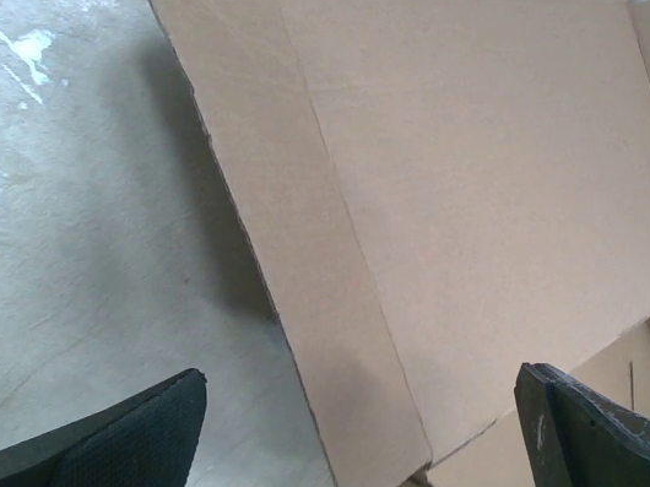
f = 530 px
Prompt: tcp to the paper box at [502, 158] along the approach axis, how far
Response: 13.0 cm

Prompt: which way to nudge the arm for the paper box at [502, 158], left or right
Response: right

